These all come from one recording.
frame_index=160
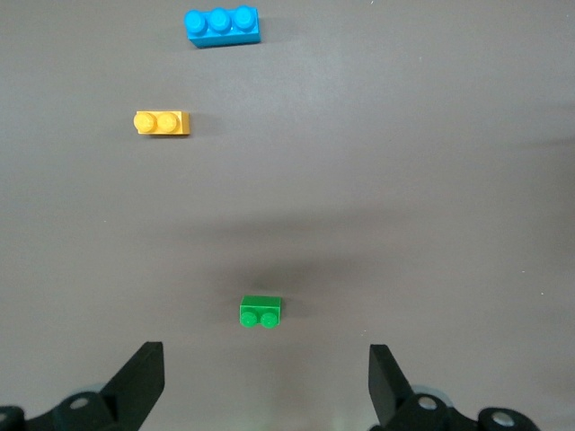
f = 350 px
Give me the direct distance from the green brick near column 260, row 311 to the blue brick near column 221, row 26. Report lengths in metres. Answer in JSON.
{"value_m": 0.400}
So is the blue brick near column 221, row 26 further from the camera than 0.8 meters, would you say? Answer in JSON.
{"value": false}
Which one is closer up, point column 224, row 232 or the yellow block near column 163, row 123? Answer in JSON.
{"value": "yellow block near column 163, row 123"}
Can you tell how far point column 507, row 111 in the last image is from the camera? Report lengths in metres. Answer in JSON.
{"value_m": 0.510}
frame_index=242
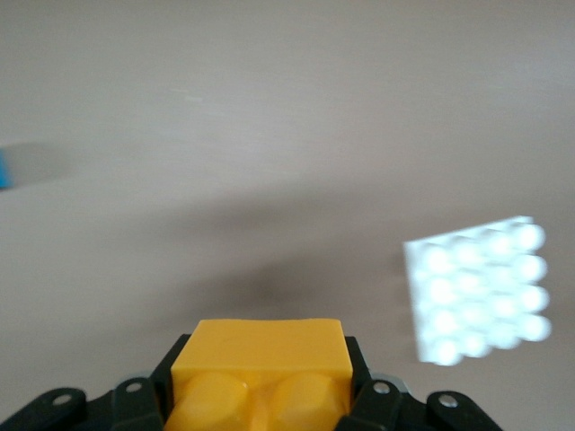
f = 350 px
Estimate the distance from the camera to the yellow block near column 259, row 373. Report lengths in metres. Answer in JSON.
{"value_m": 0.118}
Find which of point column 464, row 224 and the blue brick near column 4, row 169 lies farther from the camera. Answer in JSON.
{"value": "point column 464, row 224"}
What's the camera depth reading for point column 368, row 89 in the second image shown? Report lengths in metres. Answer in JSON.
{"value_m": 0.310}
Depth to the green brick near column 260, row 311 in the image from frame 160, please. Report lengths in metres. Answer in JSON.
{"value_m": 0.537}
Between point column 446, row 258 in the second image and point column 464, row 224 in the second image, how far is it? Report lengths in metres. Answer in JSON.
{"value_m": 0.039}
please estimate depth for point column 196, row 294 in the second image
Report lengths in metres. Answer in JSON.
{"value_m": 0.312}
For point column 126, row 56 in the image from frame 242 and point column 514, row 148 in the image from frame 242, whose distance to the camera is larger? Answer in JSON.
{"value": "point column 514, row 148 in the image from frame 242"}
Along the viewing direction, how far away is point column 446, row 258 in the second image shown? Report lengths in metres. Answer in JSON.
{"value_m": 0.337}
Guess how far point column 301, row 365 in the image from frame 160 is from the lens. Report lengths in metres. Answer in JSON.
{"value_m": 0.606}
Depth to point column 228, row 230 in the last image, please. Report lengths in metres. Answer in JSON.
{"value_m": 0.308}
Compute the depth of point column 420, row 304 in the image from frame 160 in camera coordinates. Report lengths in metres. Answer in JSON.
{"value_m": 0.580}
